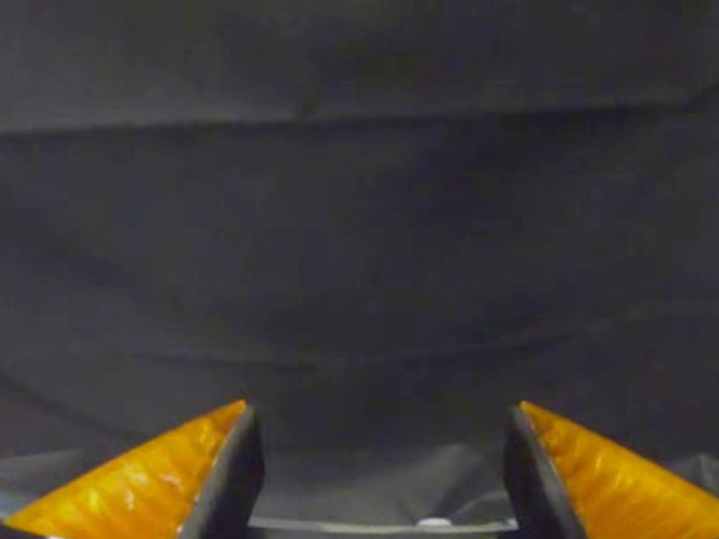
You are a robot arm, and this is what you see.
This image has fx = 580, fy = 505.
How far away from the viewer does point [47, 383] sit? Report lengths in inches. Round it. Spell it out.
Twenty-five inches.
For this image, determine the depth of point [49, 164]. Report lengths in inches. Round it. Spell it out.
Sixteen inches.
nearer the camera? point [372, 331] or point [177, 477]
Point [177, 477].
Along the viewing direction, how far away is point [13, 47]? Report lengths in inches. Round it. Spell it out.
Thirteen inches.
